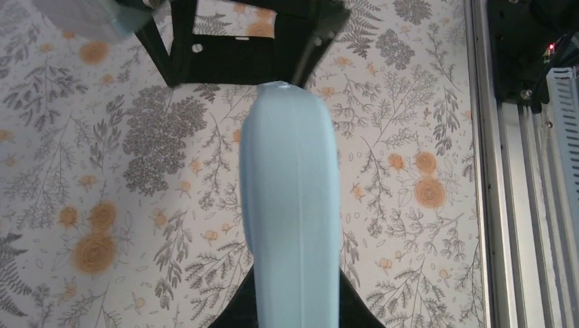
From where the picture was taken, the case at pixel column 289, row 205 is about 5 cm away.
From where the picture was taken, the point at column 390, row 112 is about 41 cm away.
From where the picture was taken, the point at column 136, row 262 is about 33 cm away.
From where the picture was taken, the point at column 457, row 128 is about 40 cm away.
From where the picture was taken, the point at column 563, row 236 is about 35 cm away.
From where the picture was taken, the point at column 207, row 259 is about 33 cm away.
